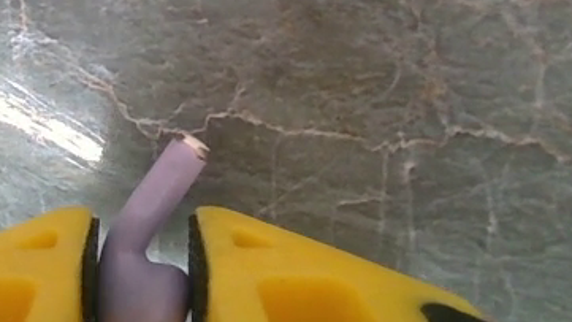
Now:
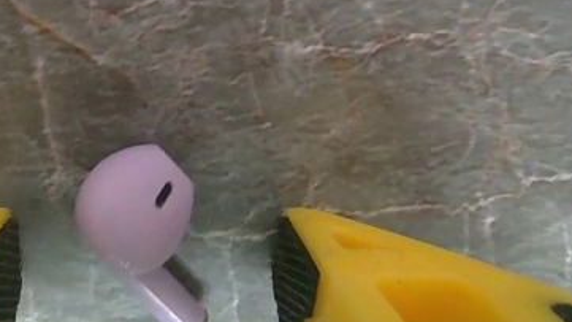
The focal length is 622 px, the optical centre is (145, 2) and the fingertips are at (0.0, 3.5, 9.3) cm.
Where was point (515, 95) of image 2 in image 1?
[444, 35]
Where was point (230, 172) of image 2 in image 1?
[166, 61]
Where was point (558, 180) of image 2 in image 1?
[484, 135]
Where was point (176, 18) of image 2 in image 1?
out of view
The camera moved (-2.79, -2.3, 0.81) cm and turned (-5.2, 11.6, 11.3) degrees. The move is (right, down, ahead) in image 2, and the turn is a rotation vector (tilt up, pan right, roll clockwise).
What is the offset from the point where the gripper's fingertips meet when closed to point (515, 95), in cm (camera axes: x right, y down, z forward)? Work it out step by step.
Same point in image 1: (444, 35)
Lens distortion: small
Corrected for the turn = (444, 35) rotated by (5.2, -11.6, -11.3) degrees = (298, -65)
Parallax in x = 298 − 515 = -217 px
Pixels from centre = 298 − 145 = 153 px
Depth = (focal length × move right − pixels from centre × move ahead) / parallax = (622 × (-2.79) − 153 × 0.81) / (-217) = (-1735.38 − 123.93) / (-217) = -1859.31 / (-217) = 8.6 cm
Right of the camera = (x − centre x) × depth / focal length = (515 − 145) × 8.6 / 622 = 5.1 cm
Down from the camera = (y − centre y) × depth / focal length = (95 − 2) × 8.6 / 622 = 1.3 cm
Offset = (right, down, depth) − fingertips = (5.1, 1.3, 8.6) − (0.0, 3.5, 9.3) = (5.1, -2.2, -0.7) cm
Is that point where the fingertips would close? no
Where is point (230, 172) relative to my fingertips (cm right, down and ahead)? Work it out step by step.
Same point in image 1: (166, 61)
Lens distortion: small
Corrected for the turn = (166, 61) rotated by (5.2, -11.6, -11.3) degrees = (46, 12)
Parallax in x = 46 − 230 = -184 px
Pixels from centre = 46 − 145 = -99 px
Depth = (focal length × move right − pixels from centre × move ahead) / parallax = (622 × (-2.79) − (-99) × 0.81) / (-184) = (-1735.38 − (-80.19)) / (-184) = -1655.19 / (-184) = 9.0 cm
Right of the camera = (x − centre x) × depth / focal length = (230 − 145) × 9.0 / 622 = 1.2 cm
Down from the camera = (y − centre y) × depth / focal length = (172 − 2) × 9.0 / 622 = 2.5 cm
Offset = (right, down, depth) − fingertips = (1.2, 2.5, 9.0) − (0.0, 3.5, 9.3) = (1.2, -1.0, -0.3) cm
Is that point where the fingertips would close? maybe
